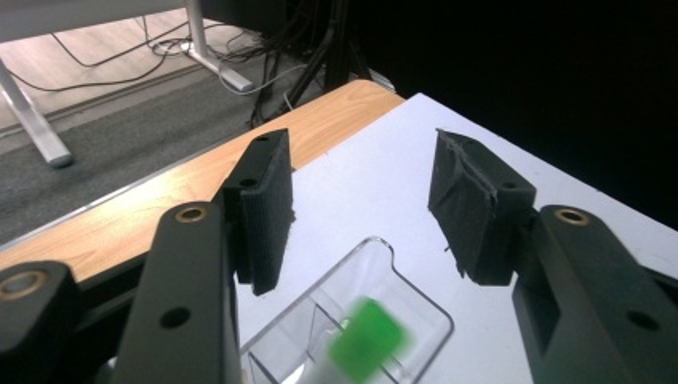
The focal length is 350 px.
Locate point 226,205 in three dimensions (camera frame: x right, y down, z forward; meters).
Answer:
(-0.027, 0.003, 0.083)

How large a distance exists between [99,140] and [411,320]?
142.3 centimetres

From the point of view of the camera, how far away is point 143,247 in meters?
0.298

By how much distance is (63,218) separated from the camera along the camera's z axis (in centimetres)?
101.8

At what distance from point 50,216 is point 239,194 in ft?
4.103

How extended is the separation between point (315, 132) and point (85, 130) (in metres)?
1.249

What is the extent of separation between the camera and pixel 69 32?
5.680 feet

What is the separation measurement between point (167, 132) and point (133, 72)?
47.4 cm

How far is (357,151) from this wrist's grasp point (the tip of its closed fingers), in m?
0.286

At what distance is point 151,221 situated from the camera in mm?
317

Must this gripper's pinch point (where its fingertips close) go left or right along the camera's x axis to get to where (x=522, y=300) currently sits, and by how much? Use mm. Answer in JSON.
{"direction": "right", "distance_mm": 38}

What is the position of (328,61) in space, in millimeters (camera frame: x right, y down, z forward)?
(-42, -529, 1406)

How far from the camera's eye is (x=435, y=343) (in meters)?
0.172

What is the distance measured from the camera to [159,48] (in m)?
1.739

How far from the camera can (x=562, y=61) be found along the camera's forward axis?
0.897 m

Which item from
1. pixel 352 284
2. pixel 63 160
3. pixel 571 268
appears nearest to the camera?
pixel 571 268

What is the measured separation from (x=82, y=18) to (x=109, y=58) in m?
0.398

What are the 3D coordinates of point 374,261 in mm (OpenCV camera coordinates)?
(20, 38, 192)

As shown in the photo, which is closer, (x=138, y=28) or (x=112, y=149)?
(x=112, y=149)

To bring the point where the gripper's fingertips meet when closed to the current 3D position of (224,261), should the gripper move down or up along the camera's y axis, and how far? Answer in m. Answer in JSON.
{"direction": "down", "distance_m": 0.018}

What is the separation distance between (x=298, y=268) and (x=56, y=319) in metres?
0.230

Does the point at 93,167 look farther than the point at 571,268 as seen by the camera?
Yes

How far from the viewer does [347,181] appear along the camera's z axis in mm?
357

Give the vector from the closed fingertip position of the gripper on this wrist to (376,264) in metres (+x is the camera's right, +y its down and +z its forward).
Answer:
(0.016, 0.045, 0.085)

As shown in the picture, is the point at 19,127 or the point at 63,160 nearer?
the point at 63,160

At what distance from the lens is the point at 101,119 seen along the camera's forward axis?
4.362 feet

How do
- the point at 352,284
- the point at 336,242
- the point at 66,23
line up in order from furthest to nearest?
the point at 66,23
the point at 336,242
the point at 352,284
